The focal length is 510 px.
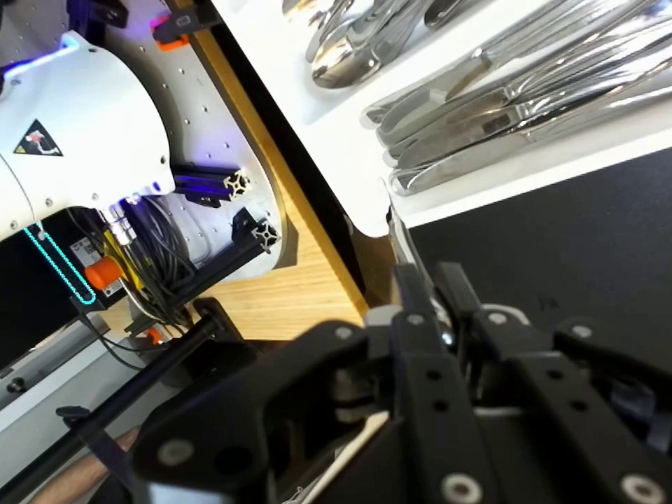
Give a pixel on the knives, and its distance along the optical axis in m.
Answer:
(559, 102), 0.292 m

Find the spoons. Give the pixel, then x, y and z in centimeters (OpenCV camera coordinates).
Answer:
(346, 64), at (0.8, -13.2, 36.1)

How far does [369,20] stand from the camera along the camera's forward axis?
13.37 inches

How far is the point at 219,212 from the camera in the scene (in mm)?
594

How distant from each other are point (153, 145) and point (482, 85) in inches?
13.46

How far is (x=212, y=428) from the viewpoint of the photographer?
90 mm

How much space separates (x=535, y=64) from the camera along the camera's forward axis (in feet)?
0.947

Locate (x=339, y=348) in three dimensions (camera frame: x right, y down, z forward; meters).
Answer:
(0.001, 0.022, 0.114)

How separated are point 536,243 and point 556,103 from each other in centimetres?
11.3

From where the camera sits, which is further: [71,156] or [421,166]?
[71,156]

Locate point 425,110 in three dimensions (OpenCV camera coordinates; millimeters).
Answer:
(61, -96, 348)

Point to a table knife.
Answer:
(402,239)

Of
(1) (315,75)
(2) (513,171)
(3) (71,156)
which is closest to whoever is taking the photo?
(2) (513,171)

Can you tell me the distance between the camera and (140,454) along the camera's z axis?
8.3cm

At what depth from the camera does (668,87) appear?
0.837 ft

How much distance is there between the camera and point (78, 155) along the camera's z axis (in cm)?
47.0

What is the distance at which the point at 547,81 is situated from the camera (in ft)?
0.952

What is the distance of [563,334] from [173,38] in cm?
43.8

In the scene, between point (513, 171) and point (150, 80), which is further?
point (150, 80)

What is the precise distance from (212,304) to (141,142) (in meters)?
0.312
